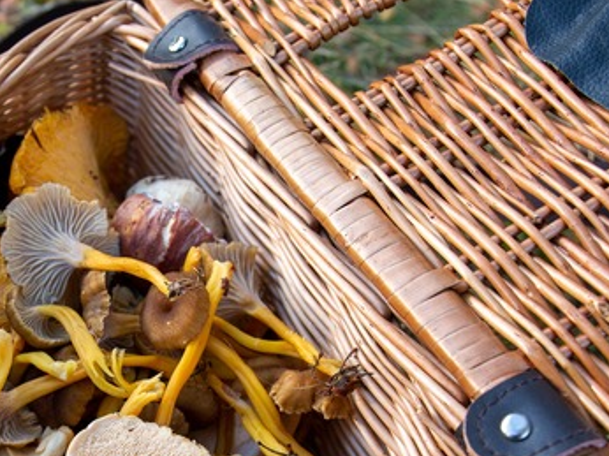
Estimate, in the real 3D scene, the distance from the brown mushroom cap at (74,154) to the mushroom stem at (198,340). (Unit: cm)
about 12.8 centimeters

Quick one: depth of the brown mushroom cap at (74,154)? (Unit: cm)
about 61.1 centimeters

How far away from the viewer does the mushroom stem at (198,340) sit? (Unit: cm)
about 53.6 centimeters

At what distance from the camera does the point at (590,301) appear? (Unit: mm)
about 480 millimeters

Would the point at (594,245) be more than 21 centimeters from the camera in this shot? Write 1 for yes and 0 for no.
1

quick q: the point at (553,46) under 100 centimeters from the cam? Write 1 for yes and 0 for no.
1

